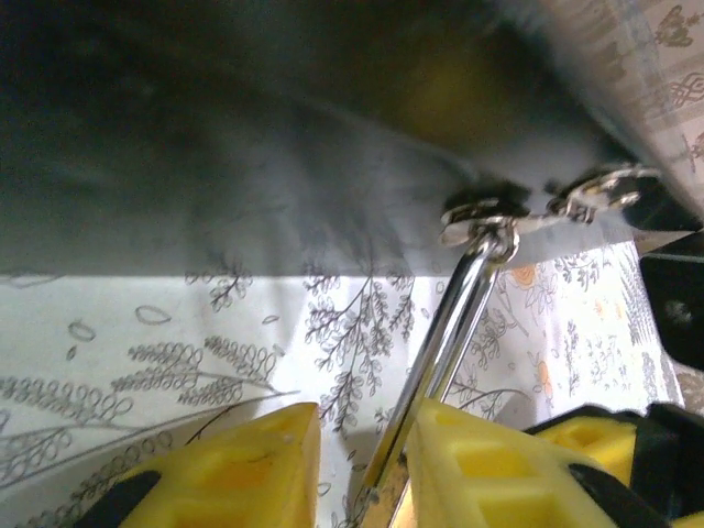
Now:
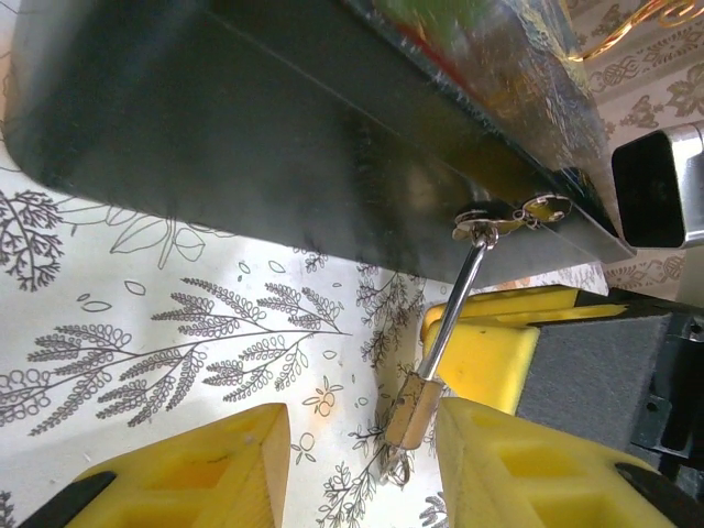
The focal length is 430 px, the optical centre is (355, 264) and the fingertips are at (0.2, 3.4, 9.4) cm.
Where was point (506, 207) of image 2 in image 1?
[537, 196]
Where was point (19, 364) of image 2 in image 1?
out of view
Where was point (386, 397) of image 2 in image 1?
[361, 469]
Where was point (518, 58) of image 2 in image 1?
out of view
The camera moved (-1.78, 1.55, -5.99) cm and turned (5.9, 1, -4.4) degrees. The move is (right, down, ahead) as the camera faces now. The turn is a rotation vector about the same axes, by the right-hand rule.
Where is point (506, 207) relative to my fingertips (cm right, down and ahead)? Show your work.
In image 1: (537, 196)
Lens distortion: small
Corrected for the turn = (537, 196) rotated by (-5.9, -1, 4.4) degrees = (530, 255)
Disparity in y = 255 − 207 = 48 px
Pixels from centre = 255 − 264 = -9 px
Depth = (focal length × move down − pixels from centre × move ahead) / disparity = (430 × 1.55 − (-9) × (-5.99)) / 48 = (666.5 − 53.91) / 48 = 612.59 / 48 = 12.8 cm
Right of the camera = (x − centre x) × depth / focal length = (506 − 355) × 12.8 / 430 = 4.5 cm
Down from the camera = (y − centre y) × depth / focal length = (207 − 264) × 12.8 / 430 = -1.7 cm
Offset = (right, down, depth) − fingertips = (4.5, -1.7, 12.8) − (0.2, 3.4, 9.4) = (4.3, -5.1, 3.4) cm
Between the fingers? no
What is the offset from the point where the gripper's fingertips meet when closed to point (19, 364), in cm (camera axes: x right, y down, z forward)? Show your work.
In image 1: out of view, so can't triangulate
Depth by eye ≈ 8.8 cm
Right of the camera ≈ -7.0 cm
Down from the camera ≈ 2.1 cm
Offset = (right, down, depth) − fingertips = (-7.0, 2.1, 8.8) − (0.2, 3.4, 9.4) = (-7.2, -1.3, -0.6) cm
Between the fingers? no
